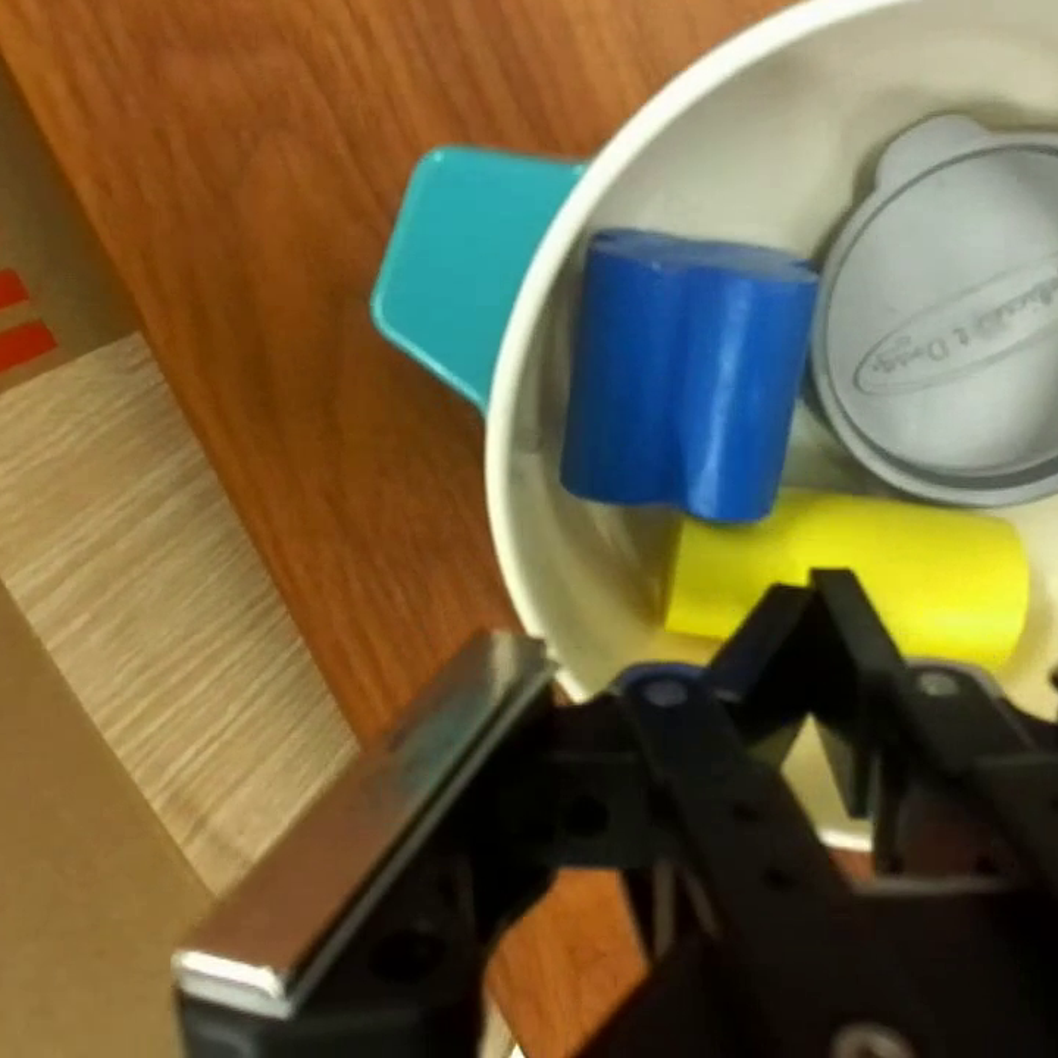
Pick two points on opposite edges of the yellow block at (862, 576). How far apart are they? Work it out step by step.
True span ≈ 6.3 cm
Edges: (671, 555), (1030, 596)
Span in the image = √((1030 - 671)² + (596 - 555)²) = 361 px
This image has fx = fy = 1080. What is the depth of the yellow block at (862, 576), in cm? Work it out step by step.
Depth = focal length × true span / span in the image = 1080 × 6.3 / 361 = 18.8 cm
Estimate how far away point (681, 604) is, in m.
0.19
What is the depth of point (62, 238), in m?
0.23
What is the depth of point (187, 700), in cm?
23.0
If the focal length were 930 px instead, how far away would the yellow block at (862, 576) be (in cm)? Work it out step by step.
Depth = focal length × true span / span in the image = 930 × 6.3 / 361 = 16.2 cm
